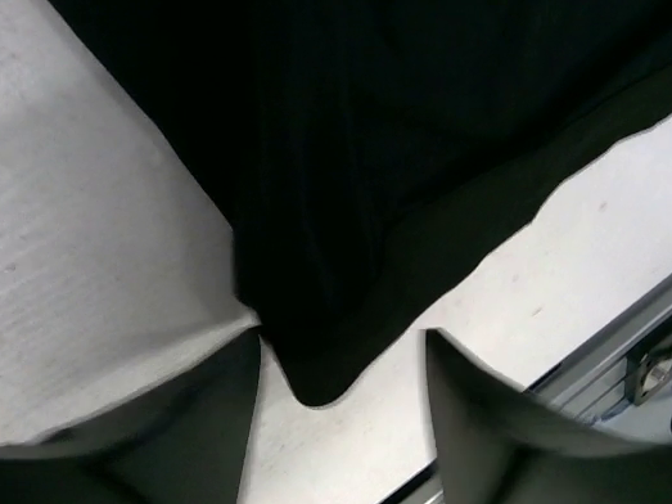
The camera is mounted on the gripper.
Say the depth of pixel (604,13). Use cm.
About 16.9 cm.

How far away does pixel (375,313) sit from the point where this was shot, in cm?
17.2 cm.

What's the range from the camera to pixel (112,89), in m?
The depth is 0.116 m.

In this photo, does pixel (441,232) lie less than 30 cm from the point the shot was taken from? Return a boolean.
true

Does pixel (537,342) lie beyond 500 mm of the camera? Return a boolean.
false

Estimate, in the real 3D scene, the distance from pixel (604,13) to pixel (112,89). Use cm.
approx 15.7 cm

